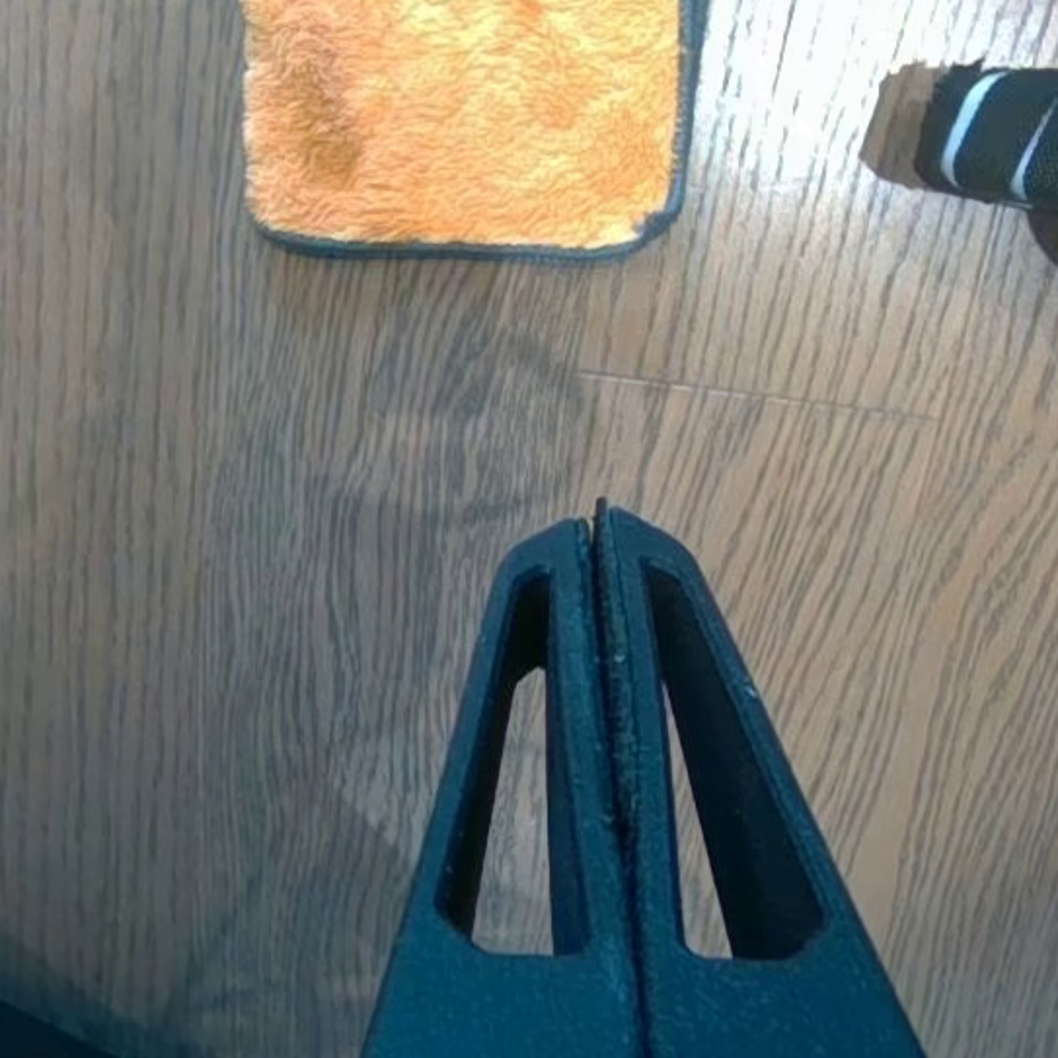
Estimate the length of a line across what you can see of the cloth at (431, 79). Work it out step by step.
Actual size: about 14.0 cm
Endpoints: (244, 79), (694, 79)
Size in pixels = 694 - 244 = 450 px
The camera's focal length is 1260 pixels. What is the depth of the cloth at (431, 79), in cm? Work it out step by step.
Depth = focal length * actual size / size in pixels = 1260 * 14.0 / 450 = 39.2 cm
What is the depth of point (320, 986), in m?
0.528
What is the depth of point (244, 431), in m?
0.442
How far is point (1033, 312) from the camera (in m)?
0.417
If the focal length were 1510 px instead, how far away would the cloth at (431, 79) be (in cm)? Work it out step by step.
Depth = focal length * actual size / size in pixels = 1510 * 14.0 / 450 = 47.0 cm
